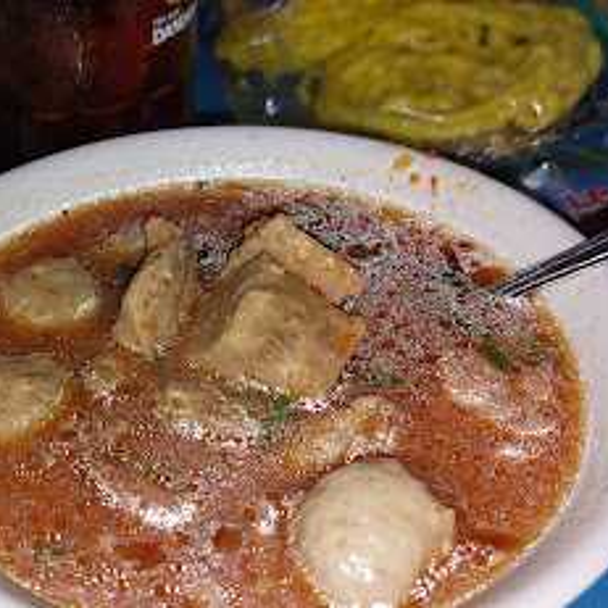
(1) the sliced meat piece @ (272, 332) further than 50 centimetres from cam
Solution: No
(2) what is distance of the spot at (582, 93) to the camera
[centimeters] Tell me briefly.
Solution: Looks like 48 centimetres.
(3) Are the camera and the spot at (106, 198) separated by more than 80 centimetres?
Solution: No
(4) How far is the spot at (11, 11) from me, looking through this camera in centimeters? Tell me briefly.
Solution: Looks like 43 centimetres.
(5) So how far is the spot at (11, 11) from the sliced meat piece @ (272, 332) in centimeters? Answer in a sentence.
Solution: I'd say 10 centimetres.
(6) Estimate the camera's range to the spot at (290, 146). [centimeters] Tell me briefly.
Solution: Around 43 centimetres.
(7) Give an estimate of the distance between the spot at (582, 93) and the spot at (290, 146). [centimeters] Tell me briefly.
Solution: Best guess: 9 centimetres.
